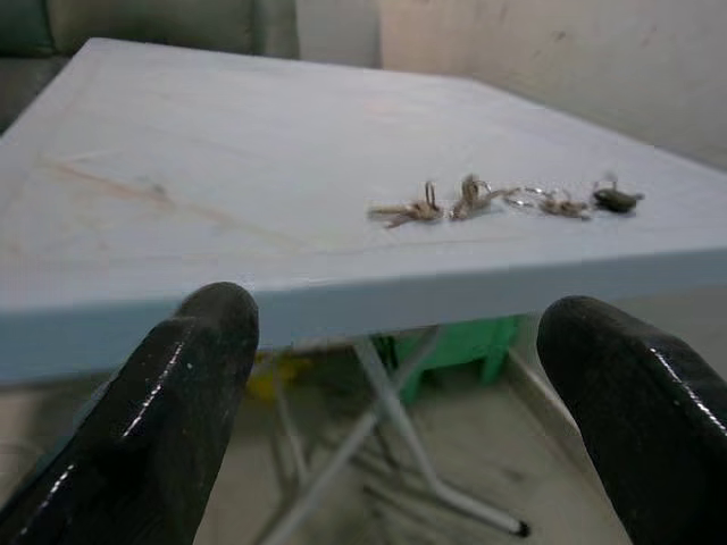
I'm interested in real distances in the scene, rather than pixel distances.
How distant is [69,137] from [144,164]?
8.5cm

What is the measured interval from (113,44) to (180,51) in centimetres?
10.6

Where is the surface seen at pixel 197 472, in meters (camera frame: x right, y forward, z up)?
(-0.027, 0.072, -0.032)

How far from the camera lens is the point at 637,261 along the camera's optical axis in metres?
0.34

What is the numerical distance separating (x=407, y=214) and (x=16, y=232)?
0.24 metres

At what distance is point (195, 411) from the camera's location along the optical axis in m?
0.07

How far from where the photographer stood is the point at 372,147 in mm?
474

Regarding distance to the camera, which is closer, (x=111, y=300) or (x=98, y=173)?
(x=111, y=300)

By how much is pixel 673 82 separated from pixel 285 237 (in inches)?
35.17

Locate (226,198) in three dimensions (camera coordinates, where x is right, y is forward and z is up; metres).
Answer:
(-0.099, 0.319, 0.052)

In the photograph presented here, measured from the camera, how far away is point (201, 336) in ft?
0.25

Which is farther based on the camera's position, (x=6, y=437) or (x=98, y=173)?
(x=6, y=437)

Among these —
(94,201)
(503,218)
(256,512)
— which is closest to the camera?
(94,201)

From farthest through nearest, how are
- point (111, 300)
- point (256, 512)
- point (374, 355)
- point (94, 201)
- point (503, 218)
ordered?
point (256, 512) > point (374, 355) > point (503, 218) > point (94, 201) > point (111, 300)

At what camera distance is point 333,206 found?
0.33 m

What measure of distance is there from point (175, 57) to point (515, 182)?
640 mm

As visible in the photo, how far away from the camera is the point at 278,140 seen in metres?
0.46

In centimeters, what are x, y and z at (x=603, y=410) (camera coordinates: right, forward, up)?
(4.1, 8.0, -2.4)

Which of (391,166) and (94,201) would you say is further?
(391,166)

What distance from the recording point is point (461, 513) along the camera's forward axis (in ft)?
3.03

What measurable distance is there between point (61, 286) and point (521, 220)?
0.30 meters

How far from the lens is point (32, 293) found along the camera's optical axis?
20.5 centimetres

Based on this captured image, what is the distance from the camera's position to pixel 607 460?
0.259 ft
